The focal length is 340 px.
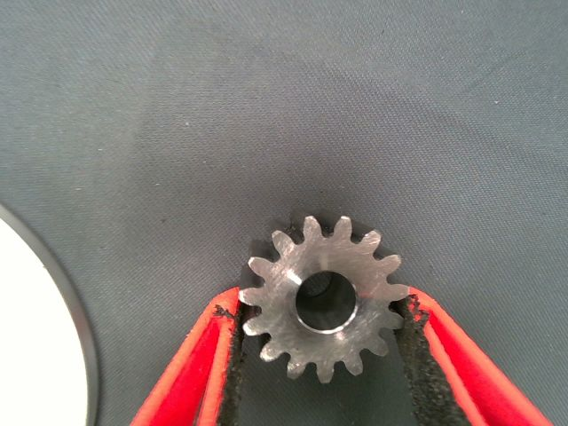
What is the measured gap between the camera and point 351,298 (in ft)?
0.271

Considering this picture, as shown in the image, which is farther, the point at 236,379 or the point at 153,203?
the point at 153,203

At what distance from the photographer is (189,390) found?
0.216 ft

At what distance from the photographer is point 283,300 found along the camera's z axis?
80 millimetres

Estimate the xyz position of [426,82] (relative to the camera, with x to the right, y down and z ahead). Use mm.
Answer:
(44, -41, 109)

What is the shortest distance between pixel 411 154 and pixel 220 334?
79 mm

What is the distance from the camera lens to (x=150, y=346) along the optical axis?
0.332ft

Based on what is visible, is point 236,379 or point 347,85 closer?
point 236,379

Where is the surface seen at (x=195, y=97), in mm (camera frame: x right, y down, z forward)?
(-27, -32, 97)

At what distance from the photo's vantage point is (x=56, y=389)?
9.3cm

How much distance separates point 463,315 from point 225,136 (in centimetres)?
10.2

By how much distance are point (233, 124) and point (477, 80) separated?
8.2 cm

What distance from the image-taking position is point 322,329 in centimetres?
8.2

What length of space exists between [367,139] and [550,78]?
69 millimetres

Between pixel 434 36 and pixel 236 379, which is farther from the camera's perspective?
pixel 434 36

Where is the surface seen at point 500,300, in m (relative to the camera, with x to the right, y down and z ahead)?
(0.076, 0.033, 0.122)

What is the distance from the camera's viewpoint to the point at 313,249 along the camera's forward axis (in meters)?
0.080

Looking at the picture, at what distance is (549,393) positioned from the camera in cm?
13.1

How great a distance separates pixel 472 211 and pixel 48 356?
0.448 ft

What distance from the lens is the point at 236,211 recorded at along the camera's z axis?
0.334ft

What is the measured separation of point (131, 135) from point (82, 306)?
51 mm
